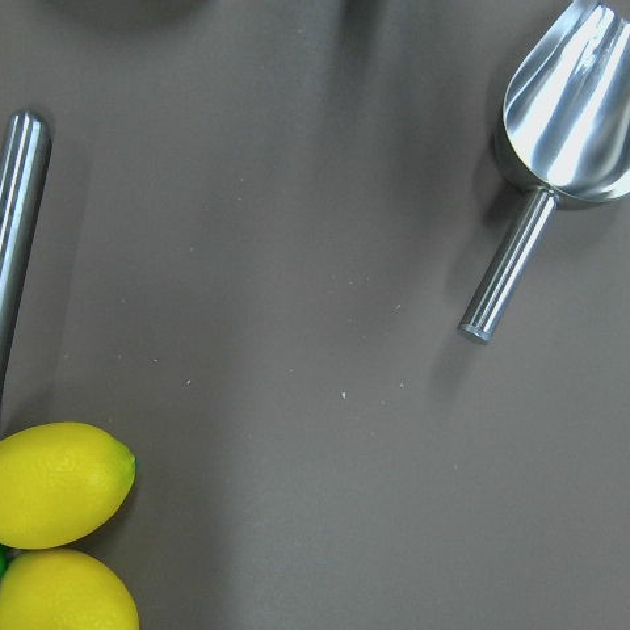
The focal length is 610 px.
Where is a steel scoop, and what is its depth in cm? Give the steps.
Position in the image: (588, 97)
Opposite edges: (498, 163), (627, 193)
Span in the image = √((627 - 498)² + (193 - 163)²) = 132 px
True span ≈ 7.3 cm
Distance from the camera = focal length × true span / span in the image = 610 × 7.3 / 132 = 33.7 cm
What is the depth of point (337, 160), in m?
0.383
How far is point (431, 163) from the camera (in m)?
0.384
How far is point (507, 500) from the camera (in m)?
0.381
